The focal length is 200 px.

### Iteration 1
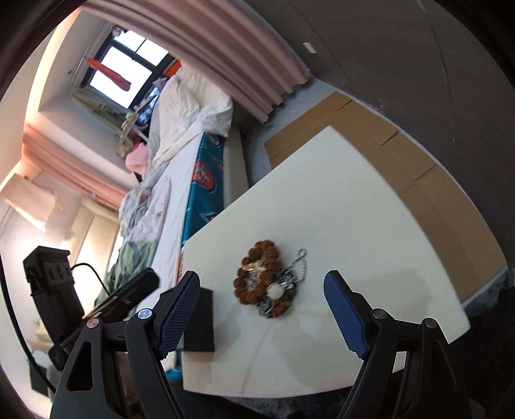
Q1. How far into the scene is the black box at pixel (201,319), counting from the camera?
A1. 28.9cm

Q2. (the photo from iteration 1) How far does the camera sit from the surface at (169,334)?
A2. 6.7cm

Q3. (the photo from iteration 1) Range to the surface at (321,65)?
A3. 100.4cm


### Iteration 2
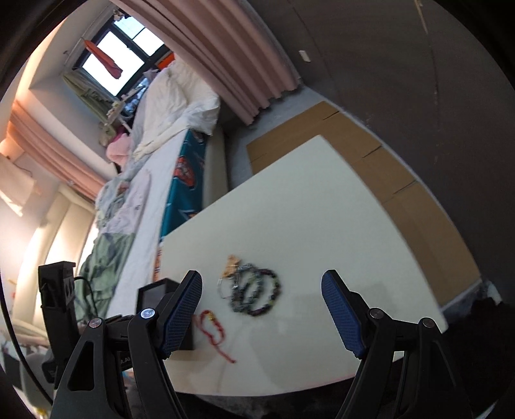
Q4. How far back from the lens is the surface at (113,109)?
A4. 137.7cm

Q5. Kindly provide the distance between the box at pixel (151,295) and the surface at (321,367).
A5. 32.8cm

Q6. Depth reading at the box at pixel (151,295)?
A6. 33.4cm

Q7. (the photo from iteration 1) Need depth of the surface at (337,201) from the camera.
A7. 24.8cm


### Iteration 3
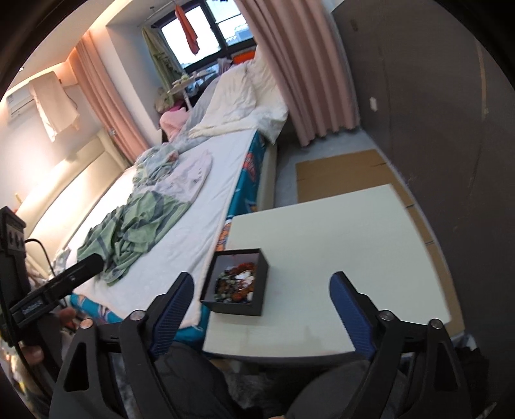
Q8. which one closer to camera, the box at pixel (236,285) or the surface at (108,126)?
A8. the box at pixel (236,285)

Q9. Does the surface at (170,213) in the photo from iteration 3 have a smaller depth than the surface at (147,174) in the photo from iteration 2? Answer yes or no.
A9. yes

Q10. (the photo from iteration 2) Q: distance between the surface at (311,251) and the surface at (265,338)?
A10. 12.6cm

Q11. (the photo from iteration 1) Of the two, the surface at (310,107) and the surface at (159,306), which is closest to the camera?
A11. the surface at (159,306)

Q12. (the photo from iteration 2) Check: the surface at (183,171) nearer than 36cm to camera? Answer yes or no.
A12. no

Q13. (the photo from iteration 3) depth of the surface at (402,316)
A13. 23.3cm

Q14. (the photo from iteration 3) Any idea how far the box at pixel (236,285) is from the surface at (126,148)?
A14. 249.2cm

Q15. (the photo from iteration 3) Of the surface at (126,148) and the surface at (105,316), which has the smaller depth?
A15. the surface at (105,316)

